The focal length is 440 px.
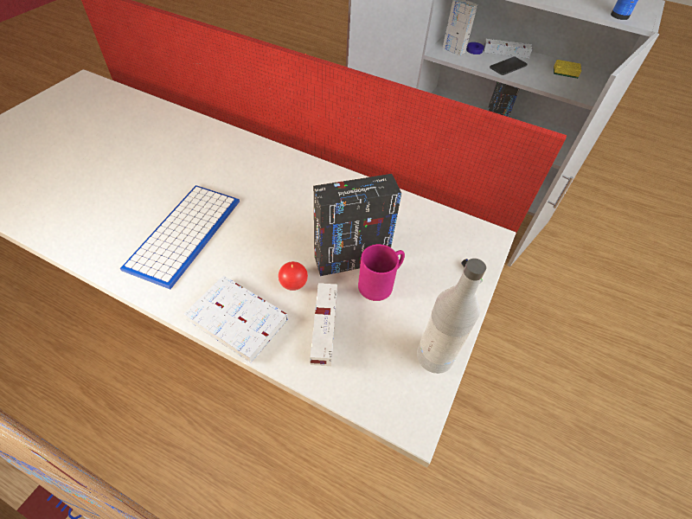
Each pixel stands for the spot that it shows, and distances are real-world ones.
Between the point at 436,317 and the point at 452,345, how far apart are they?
0.070m

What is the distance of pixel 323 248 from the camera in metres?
0.933

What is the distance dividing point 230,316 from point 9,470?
1.839 ft

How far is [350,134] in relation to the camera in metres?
1.284

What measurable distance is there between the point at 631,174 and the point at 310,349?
2224mm

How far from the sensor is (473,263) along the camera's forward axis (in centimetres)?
66.4

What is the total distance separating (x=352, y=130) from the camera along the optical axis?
127.0cm

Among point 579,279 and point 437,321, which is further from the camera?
point 579,279

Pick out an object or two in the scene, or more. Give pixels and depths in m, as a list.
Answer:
- bottle (451, 320): 0.726 m
- mug (379, 262): 0.987 m
- keyboard (180, 237): 1.039 m
- box (323, 325): 0.887 m

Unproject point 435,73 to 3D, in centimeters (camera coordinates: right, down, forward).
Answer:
(42.3, -87.6, 207.6)

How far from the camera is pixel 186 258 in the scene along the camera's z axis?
1002mm

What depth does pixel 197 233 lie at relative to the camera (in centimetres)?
105.0

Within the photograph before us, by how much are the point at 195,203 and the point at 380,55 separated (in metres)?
1.003

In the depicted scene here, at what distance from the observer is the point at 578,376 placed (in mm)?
1576

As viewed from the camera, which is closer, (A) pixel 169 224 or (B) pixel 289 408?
(A) pixel 169 224

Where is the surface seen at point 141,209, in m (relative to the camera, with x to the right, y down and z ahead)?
(-0.517, -0.126, 1.111)

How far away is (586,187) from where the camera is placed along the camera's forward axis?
87.52 inches

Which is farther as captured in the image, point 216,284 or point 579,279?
point 579,279
